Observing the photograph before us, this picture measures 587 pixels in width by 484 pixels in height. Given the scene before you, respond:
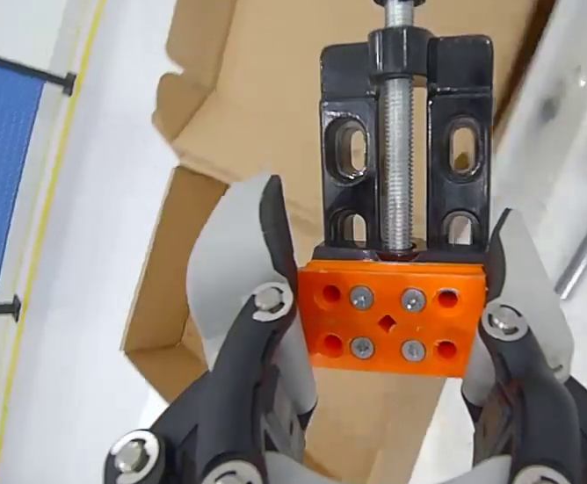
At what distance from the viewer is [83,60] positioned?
2585mm

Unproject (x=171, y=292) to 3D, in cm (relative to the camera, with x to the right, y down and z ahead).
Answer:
(-13.1, 5.5, 49.5)

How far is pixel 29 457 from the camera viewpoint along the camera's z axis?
2632 mm

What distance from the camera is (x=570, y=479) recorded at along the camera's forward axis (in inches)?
2.29

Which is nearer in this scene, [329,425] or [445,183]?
[445,183]

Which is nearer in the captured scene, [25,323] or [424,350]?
[424,350]

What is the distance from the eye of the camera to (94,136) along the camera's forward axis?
7.861 ft

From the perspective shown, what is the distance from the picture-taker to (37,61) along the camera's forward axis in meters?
2.578

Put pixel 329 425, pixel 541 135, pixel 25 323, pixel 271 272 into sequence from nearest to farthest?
pixel 271 272 < pixel 541 135 < pixel 329 425 < pixel 25 323

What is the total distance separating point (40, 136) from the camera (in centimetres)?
273.1

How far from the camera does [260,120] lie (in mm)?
391

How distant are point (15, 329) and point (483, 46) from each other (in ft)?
11.043

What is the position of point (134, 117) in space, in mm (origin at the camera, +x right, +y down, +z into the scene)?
(-749, -596, 2133)

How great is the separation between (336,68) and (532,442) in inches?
4.21

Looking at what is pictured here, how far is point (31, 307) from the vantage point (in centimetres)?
274.9

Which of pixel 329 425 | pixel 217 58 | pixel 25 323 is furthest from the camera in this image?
pixel 25 323

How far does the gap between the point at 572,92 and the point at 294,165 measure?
207 mm

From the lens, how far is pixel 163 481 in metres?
0.078

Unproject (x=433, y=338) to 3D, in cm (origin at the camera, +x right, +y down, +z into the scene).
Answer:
(3.8, 2.7, 11.3)

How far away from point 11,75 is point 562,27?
301.9 centimetres

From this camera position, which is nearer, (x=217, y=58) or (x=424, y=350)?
(x=424, y=350)

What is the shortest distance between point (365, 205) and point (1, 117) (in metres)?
3.043

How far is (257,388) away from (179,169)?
400 mm
